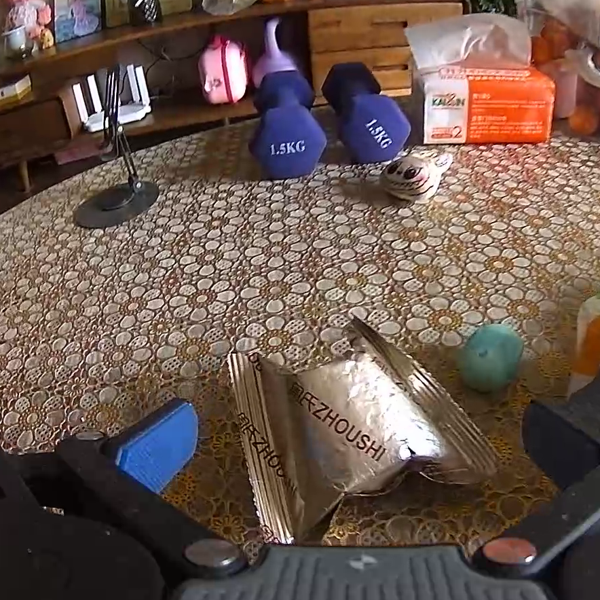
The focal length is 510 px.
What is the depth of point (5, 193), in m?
1.514
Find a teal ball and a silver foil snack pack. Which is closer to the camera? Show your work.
Teal ball: pixel (489, 360), depth: about 23.7 cm
Silver foil snack pack: pixel (341, 427), depth: about 18.9 cm
Comparison: 18.9 < 23.7
Answer: silver foil snack pack
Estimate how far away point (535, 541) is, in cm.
6.1
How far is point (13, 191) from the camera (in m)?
1.525
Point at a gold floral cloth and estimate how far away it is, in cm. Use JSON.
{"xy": [44, 330], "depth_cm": 29.7}
